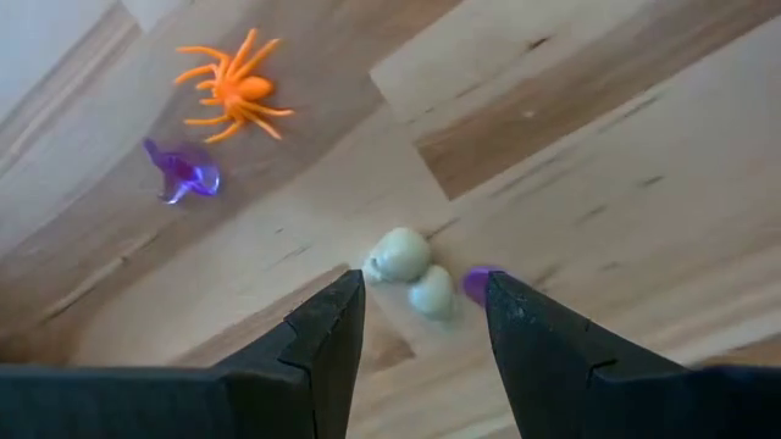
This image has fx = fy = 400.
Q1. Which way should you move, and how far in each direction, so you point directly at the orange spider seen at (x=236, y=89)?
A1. 54 millimetres left, 53 millimetres up

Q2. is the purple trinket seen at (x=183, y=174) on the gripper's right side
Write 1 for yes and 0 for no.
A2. 0

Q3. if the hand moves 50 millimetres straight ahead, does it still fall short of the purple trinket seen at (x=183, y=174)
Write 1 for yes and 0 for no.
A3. 0

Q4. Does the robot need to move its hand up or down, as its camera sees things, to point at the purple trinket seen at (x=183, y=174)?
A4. up

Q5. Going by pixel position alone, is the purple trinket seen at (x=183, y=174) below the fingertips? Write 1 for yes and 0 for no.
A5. 0

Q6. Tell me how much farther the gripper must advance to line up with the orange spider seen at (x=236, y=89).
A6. 19 millimetres

